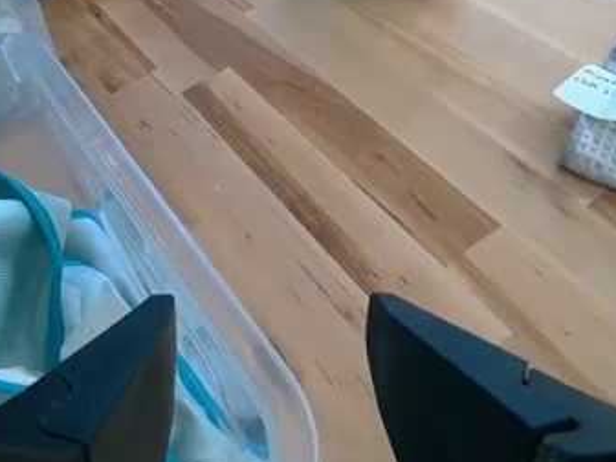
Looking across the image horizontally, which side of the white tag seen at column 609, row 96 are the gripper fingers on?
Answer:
left
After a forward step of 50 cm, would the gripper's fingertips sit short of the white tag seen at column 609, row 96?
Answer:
No.
